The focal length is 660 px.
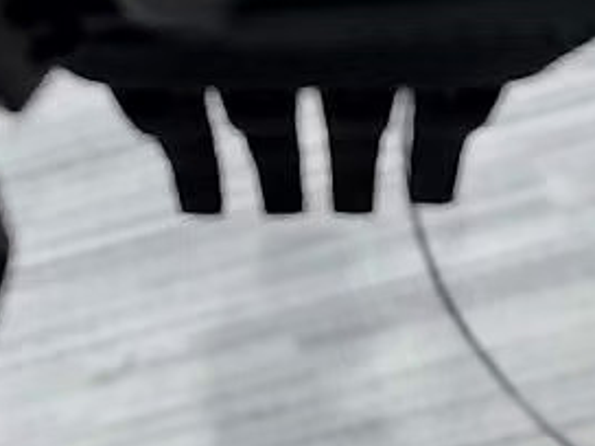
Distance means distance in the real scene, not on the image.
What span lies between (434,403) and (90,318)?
1.101 feet

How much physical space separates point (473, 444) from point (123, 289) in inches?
14.09

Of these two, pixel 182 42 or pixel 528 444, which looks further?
pixel 528 444

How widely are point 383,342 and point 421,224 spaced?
0.12 m

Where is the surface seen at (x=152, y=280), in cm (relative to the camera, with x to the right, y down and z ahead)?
(-13.9, 5.6, 64.4)

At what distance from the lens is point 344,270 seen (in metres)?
0.62

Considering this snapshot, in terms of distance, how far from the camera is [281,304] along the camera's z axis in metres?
0.62

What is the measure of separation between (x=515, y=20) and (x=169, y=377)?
0.61 meters

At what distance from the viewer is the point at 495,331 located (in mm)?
598

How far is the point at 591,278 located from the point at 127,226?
17.44 inches

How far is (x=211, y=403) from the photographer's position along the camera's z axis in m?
0.62

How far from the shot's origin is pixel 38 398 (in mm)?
647

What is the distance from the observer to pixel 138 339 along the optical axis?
640 mm

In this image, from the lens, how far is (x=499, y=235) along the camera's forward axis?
1.995ft

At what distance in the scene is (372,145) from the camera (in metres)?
0.14

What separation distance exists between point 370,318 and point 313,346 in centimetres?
5.9

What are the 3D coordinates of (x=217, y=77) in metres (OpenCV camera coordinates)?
(-0.010, -0.018, 0.080)

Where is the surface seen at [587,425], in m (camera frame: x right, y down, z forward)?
(0.260, 0.181, 0.579)

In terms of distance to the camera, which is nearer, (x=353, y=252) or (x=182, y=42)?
(x=182, y=42)

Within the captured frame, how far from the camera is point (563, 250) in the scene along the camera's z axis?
1.970ft
